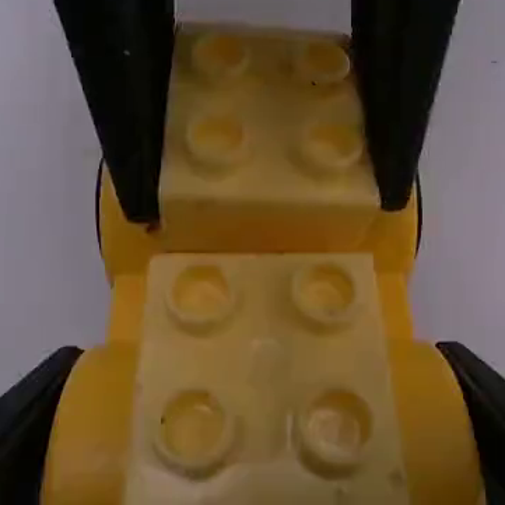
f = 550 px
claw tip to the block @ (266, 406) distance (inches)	1.2
